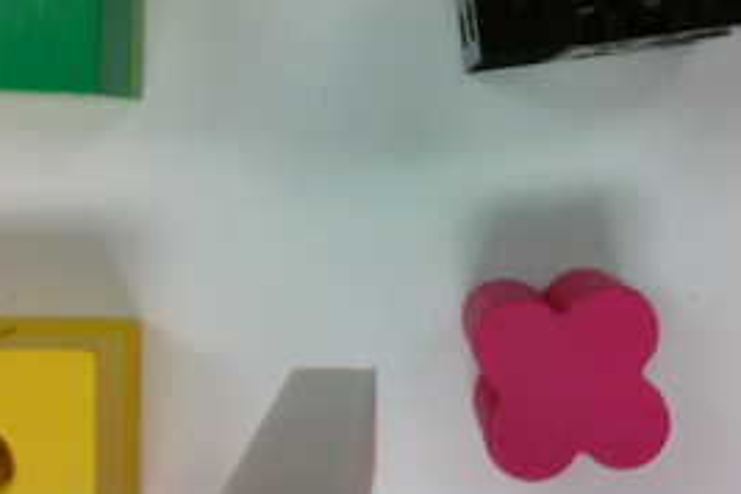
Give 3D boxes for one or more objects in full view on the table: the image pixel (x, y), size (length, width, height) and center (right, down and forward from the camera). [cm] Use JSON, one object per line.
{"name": "pink flower-shaped block", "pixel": [561, 378], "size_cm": [4.0, 3.9, 2.5], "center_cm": [4.3, 2.7, 19.5]}

